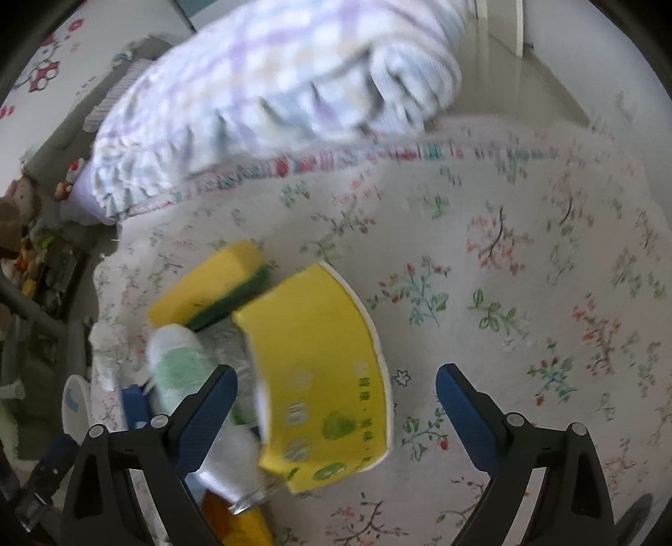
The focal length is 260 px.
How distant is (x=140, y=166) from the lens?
243 millimetres

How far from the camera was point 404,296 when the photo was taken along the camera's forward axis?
6.31 inches

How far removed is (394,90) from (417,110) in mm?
29

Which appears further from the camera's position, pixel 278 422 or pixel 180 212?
pixel 180 212

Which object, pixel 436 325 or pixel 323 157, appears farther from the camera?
pixel 323 157

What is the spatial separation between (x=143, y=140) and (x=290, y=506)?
17.56 inches

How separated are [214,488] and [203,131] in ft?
0.900

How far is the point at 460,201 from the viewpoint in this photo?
0.173 metres

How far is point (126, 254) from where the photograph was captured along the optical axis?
27.9cm

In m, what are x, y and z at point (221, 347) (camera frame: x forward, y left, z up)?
(0.157, 0.077, -0.035)

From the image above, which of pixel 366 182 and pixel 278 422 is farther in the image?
pixel 366 182

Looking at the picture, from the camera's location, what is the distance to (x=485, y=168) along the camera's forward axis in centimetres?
17.7

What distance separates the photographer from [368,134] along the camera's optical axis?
20.7 centimetres

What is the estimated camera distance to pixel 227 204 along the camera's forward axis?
0.242 m

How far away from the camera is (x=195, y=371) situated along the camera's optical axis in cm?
11.7

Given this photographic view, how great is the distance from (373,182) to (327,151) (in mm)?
69

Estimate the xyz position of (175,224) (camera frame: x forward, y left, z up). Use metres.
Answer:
(0.261, 0.197, 0.086)

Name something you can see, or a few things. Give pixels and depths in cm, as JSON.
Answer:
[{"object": "yellow paper bowl", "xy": [319, 378], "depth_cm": 10.8}, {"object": "sponge", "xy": [210, 286], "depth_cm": 14.2}, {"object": "white-green bottle", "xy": [181, 370], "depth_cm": 11.5}]
